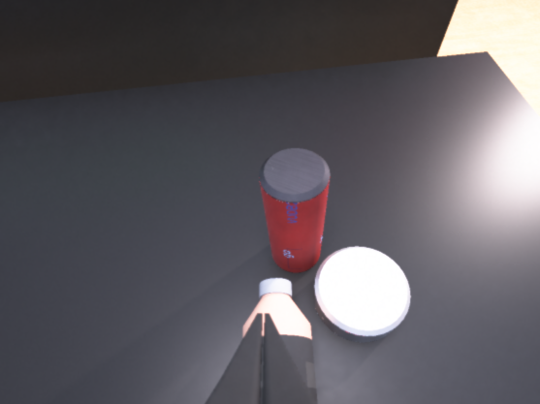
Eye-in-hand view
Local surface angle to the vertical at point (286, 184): 90°
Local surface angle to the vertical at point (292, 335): 63°
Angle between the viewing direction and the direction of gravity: 37°
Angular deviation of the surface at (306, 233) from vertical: 0°
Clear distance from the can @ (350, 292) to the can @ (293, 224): 0.4 in
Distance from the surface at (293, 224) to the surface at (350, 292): 3.5 in
